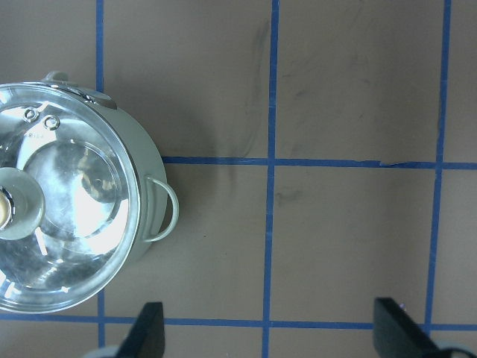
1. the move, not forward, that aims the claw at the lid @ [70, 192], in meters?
Left: 0.215 meters and up: 0.020 meters
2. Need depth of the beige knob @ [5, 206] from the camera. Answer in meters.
~0.302 meters
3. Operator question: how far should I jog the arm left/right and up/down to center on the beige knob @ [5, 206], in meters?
Left: 0.219 meters and up: 0.021 meters
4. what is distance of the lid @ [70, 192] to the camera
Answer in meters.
~0.409 meters
